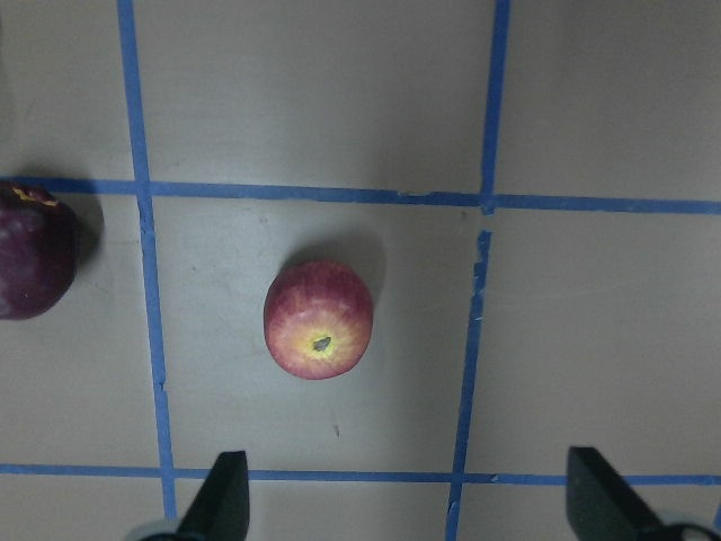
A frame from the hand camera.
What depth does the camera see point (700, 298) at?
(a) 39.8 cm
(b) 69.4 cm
a

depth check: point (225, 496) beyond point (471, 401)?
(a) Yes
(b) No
b

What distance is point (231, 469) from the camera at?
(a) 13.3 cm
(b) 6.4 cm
a

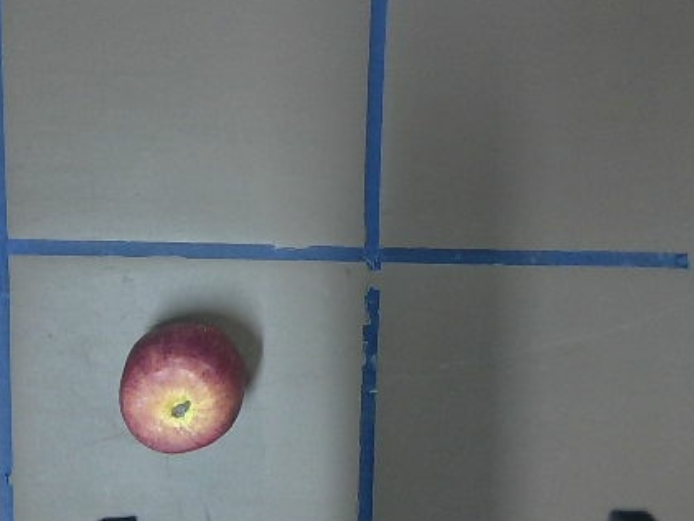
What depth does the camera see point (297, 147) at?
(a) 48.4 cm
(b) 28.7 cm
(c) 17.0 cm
a

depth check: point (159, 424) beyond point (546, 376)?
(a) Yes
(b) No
b

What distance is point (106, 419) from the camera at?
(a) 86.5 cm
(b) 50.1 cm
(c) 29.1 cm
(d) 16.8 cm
b

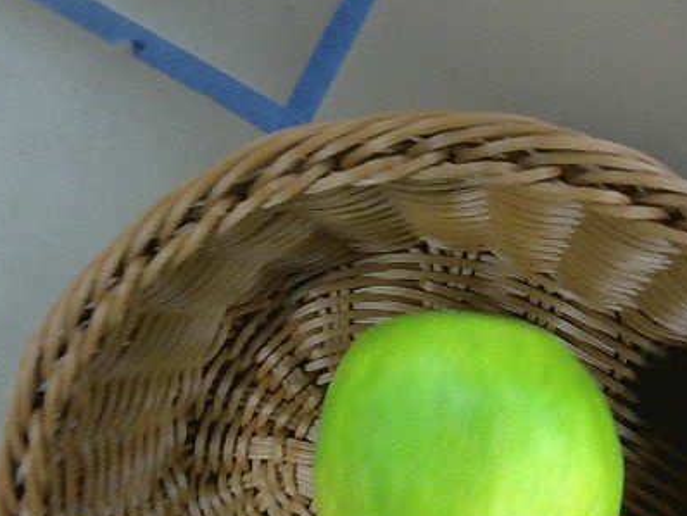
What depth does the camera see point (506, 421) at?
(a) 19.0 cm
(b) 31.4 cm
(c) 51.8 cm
a

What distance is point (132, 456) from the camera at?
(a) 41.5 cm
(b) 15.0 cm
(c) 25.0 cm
c

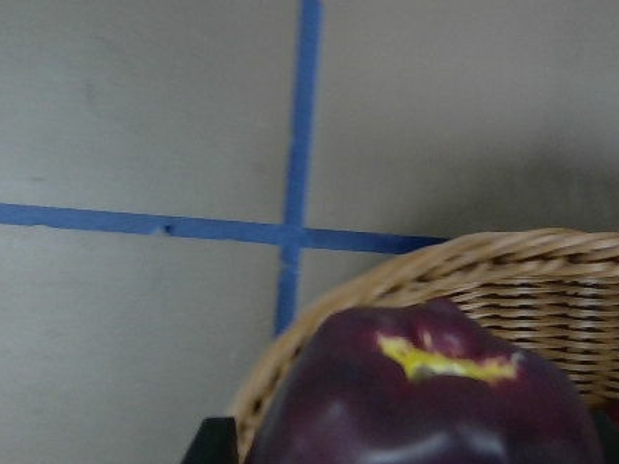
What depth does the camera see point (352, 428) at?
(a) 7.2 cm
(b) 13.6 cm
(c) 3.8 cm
b

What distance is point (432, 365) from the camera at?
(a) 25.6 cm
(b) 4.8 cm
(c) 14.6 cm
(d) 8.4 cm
c

